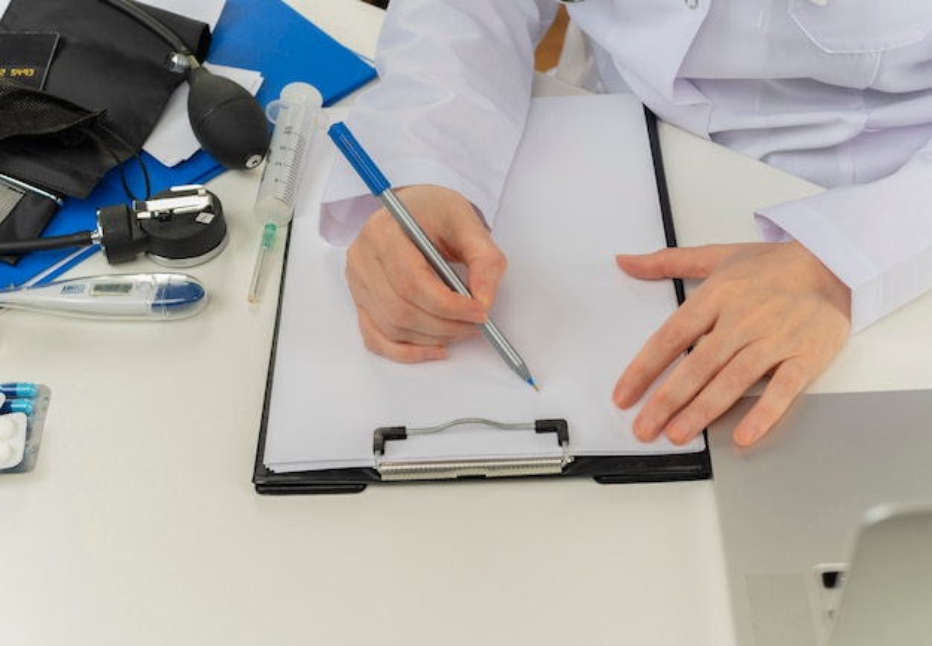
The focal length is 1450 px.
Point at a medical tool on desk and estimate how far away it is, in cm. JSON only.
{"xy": [283, 165], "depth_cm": 86.1}
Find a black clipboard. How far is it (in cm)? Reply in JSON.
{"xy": [566, 469], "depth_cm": 73.0}
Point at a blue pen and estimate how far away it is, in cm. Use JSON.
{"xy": [420, 238], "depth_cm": 76.9}
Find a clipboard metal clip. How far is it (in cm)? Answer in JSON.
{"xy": [471, 465], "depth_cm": 72.7}
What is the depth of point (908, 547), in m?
0.498
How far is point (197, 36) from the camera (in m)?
0.922
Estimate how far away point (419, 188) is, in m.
0.819
